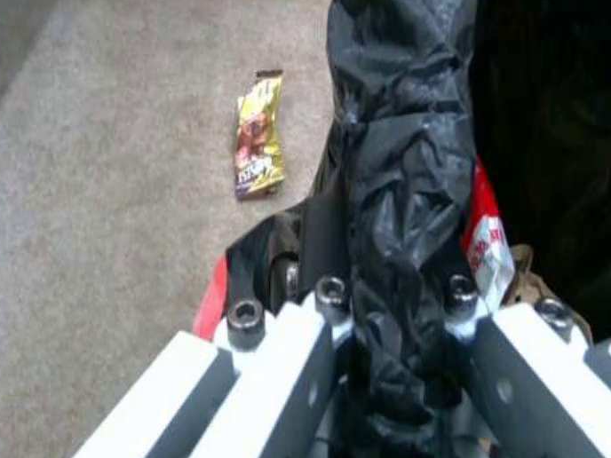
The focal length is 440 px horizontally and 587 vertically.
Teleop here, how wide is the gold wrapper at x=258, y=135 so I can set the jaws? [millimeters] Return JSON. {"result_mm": 69}
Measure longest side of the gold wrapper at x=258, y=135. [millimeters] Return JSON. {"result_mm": 186}
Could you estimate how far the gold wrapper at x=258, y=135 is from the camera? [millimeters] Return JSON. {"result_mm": 679}
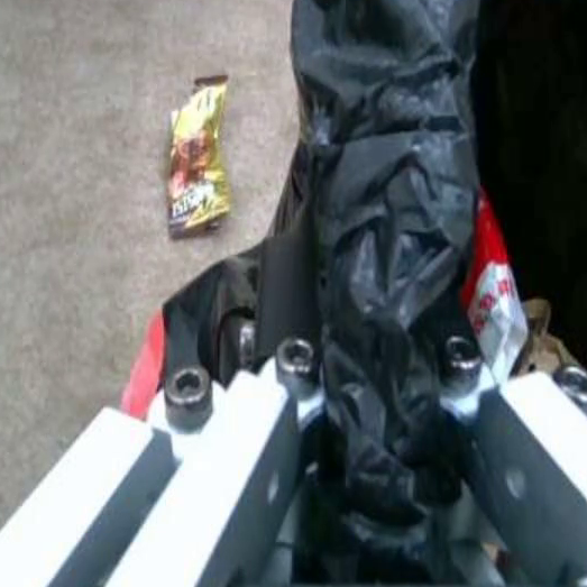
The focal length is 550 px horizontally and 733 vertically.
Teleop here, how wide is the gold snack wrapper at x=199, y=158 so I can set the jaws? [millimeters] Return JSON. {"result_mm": 70}
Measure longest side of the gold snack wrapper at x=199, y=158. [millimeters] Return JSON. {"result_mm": 178}
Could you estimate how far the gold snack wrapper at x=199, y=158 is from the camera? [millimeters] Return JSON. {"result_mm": 682}
